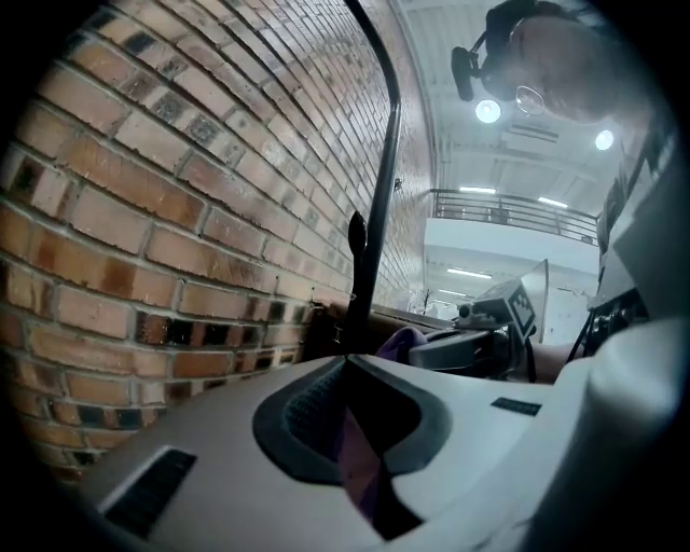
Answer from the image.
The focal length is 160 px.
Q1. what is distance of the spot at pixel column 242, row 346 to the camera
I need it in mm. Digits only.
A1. 286

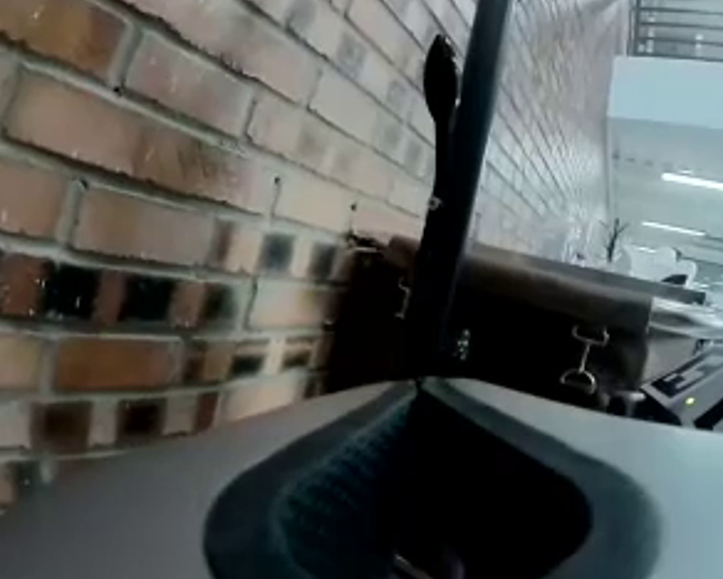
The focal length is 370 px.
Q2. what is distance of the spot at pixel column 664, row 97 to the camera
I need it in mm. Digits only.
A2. 2302

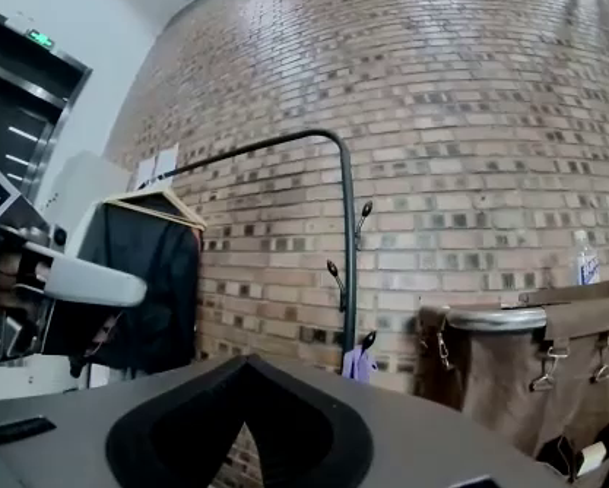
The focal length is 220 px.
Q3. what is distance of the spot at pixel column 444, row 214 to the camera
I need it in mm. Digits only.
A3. 673

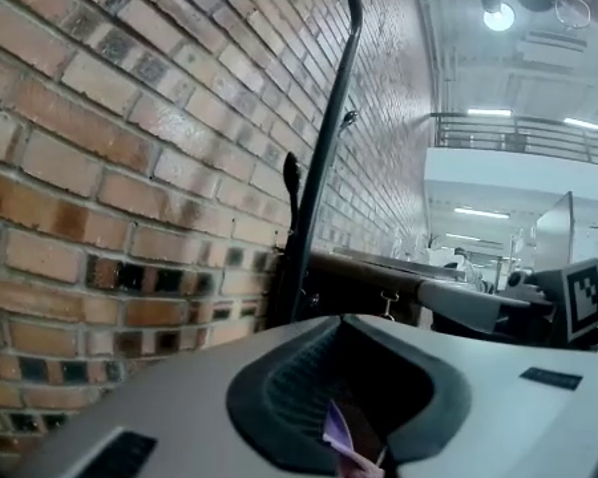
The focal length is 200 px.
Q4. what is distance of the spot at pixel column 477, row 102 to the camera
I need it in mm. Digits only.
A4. 3115

